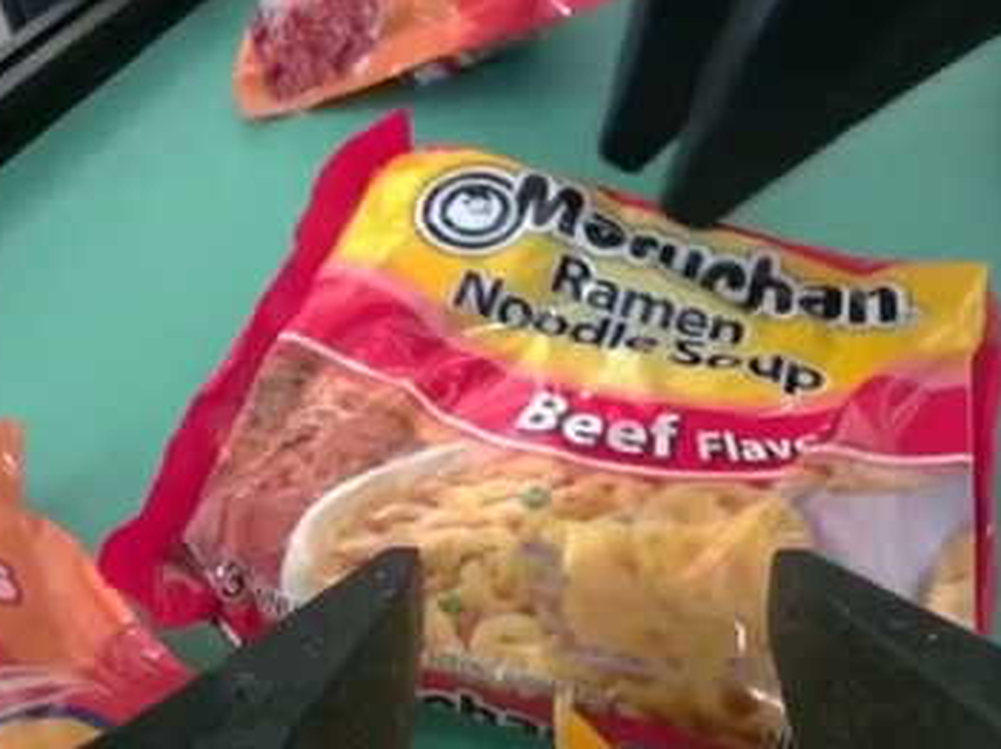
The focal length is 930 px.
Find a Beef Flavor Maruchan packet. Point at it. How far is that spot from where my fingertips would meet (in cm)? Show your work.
Where the fingertips would meet: at (600, 589), depth ≈ 11.0 cm
Beef Flavor Maruchan packet: at (593, 461), depth ≈ 14.3 cm
Forward = object depth − fingertip depth = 14.3 − 11.0 = 3.3 cm
Right of the fingertips ≈ 0.2 cm
Down from the fingertips ≈ -1.4 cm
Straight-line distance = √(forward² + right² + down²) = √(3.3² + 0.2² + (-1.4)²) = 3.6 cm
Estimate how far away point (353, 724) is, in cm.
7.6
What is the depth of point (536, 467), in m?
0.143
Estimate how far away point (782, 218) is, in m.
0.238
